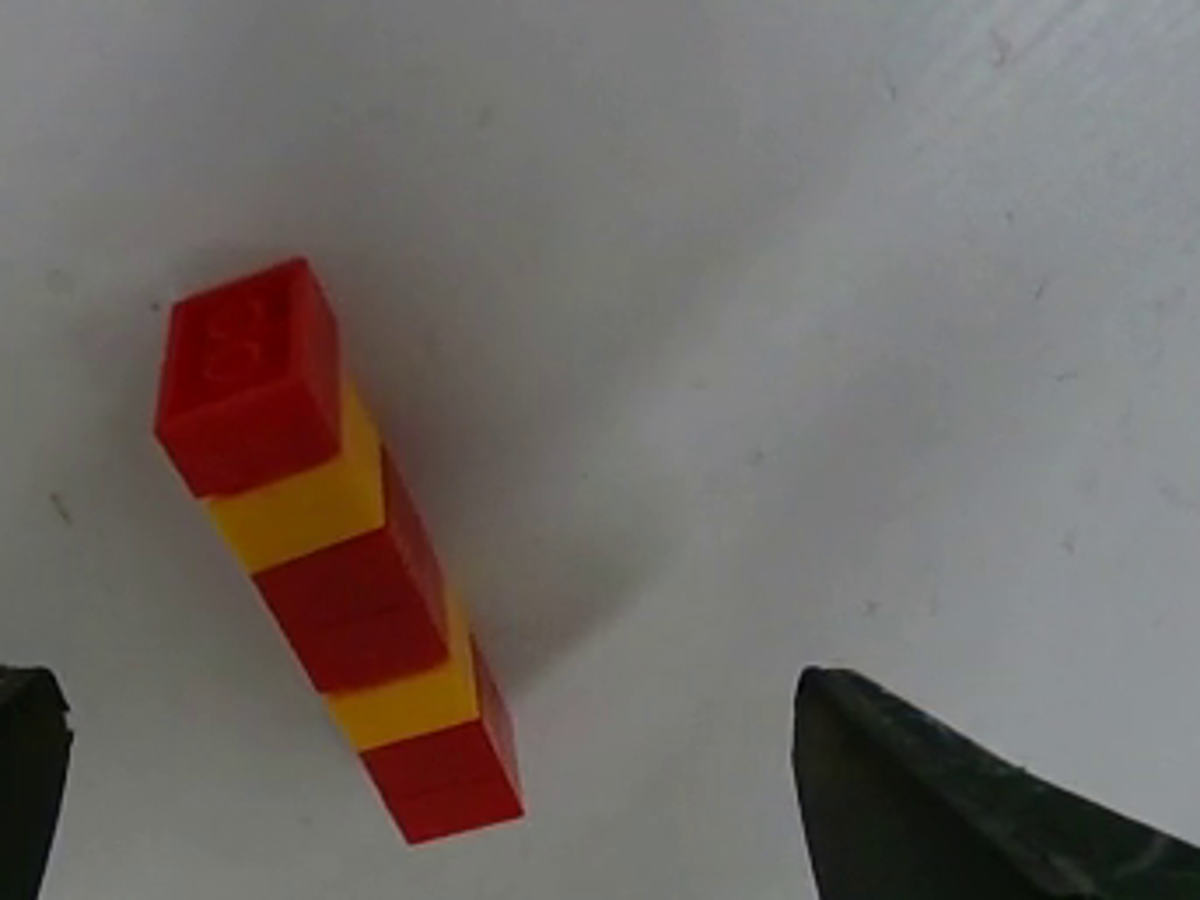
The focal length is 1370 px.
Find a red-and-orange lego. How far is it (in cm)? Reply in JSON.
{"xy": [264, 425], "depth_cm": 13.3}
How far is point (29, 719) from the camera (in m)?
0.14
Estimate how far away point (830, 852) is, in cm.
13.7
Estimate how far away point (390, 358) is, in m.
0.15
